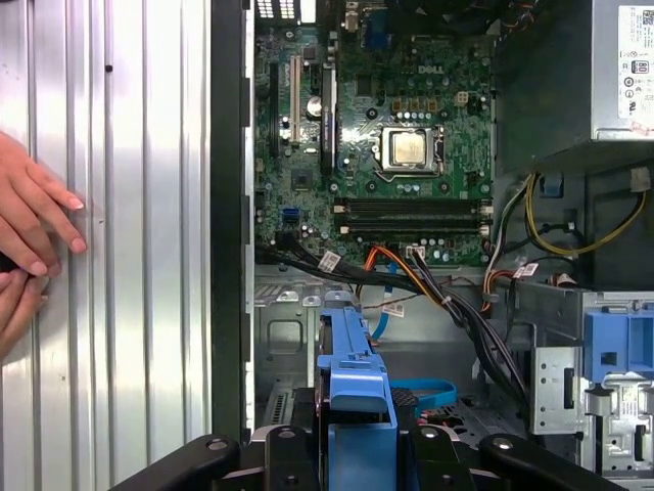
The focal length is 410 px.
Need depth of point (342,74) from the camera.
It's 0.417 m away.
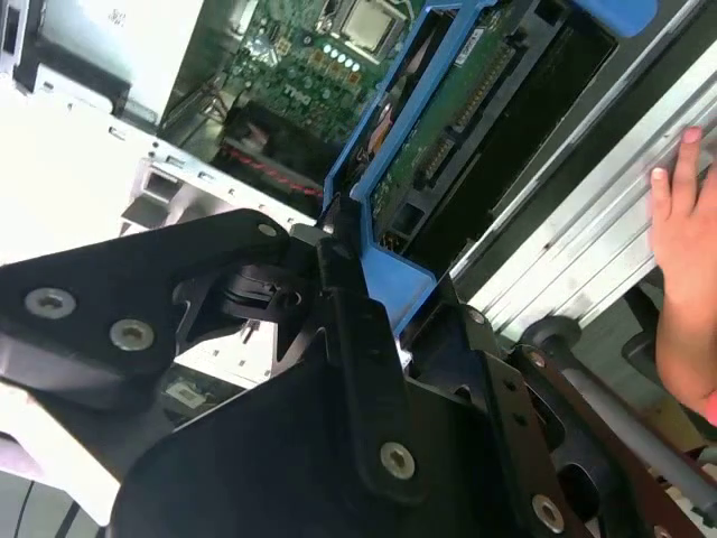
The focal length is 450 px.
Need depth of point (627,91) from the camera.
It's 0.266 m away.
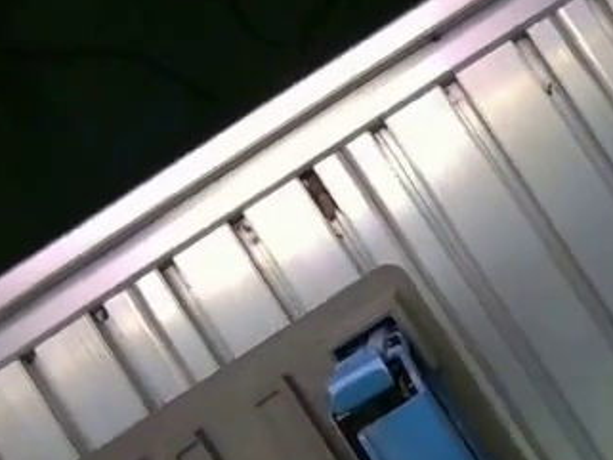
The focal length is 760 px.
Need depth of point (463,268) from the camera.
It's 0.353 m away.
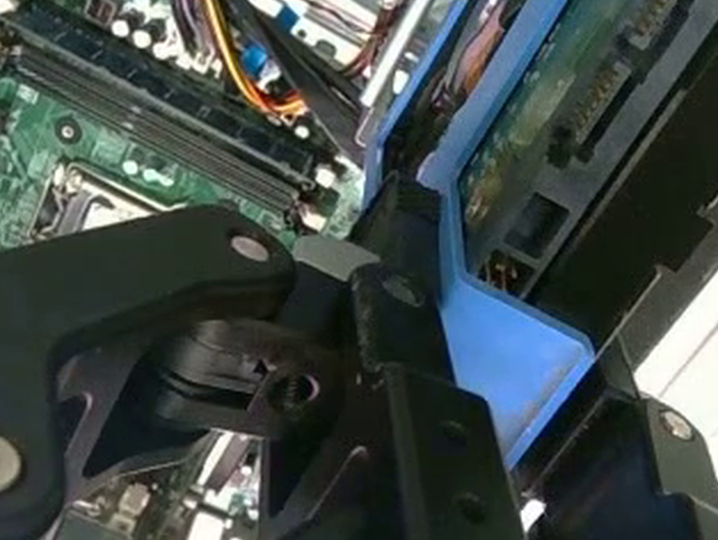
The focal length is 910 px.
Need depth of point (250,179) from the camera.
It's 0.405 m away.
